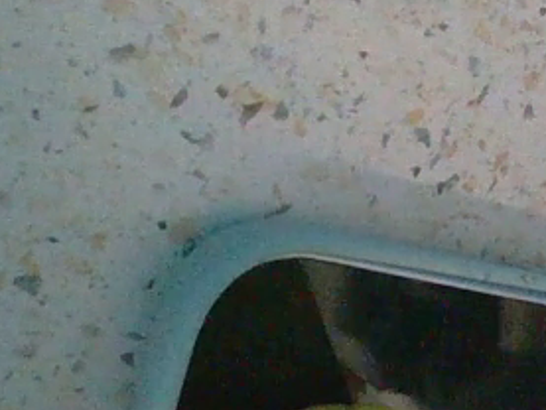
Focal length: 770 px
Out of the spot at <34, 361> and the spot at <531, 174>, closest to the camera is the spot at <34, 361>.
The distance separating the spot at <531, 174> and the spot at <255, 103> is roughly 46 millimeters.
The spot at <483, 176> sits 111 millimeters from the camera.
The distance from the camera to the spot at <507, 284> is 107 millimeters.
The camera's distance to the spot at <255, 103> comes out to 95 millimeters.
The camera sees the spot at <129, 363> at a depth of 94 millimeters.
